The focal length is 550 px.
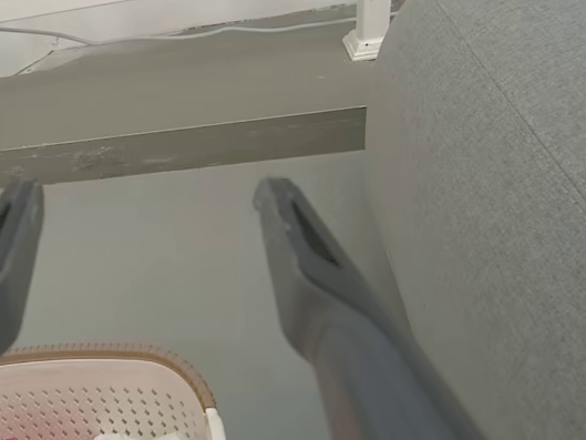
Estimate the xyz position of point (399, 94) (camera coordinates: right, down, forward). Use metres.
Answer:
(0.082, -0.100, 0.460)

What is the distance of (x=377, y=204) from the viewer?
53.9 centimetres

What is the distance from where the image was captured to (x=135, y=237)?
69.7 cm

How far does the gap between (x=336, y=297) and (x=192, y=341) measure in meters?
0.53

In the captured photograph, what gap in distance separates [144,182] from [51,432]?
1.278 feet

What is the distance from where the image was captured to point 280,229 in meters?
0.10

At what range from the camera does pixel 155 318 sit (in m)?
0.61

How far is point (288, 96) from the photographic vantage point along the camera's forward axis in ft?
2.58

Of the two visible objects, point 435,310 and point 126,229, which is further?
point 126,229

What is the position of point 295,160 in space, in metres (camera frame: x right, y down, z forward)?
(0.004, -0.085, 0.798)

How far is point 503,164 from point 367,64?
1.774 ft

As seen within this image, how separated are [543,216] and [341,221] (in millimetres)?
409

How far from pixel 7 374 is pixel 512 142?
40.2 centimetres

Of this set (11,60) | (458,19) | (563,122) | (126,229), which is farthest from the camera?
(11,60)

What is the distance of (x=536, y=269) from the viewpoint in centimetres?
29.8

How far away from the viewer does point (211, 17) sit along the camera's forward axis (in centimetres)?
99.0

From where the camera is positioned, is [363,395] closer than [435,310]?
Yes

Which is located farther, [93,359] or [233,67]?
[233,67]

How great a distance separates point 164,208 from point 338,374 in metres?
0.68

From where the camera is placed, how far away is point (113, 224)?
2.349 ft

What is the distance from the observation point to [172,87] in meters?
0.83

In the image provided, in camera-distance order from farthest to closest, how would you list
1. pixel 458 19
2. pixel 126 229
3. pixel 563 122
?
pixel 126 229 > pixel 458 19 > pixel 563 122

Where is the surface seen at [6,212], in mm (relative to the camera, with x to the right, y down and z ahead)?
(-49, -1, 88)
